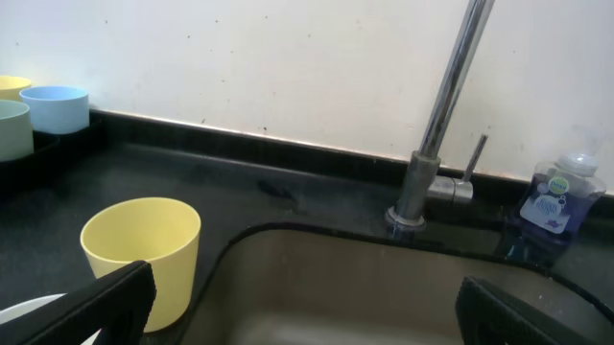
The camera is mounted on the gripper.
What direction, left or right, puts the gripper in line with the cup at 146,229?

left

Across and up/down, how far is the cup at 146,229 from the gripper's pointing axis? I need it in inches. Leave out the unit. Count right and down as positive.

[-5.4, 3.5]

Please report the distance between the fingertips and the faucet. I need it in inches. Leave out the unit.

13.1

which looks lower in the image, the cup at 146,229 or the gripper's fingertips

the gripper's fingertips

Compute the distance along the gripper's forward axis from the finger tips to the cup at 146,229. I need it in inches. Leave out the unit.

5.4

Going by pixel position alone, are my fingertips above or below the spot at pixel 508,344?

above

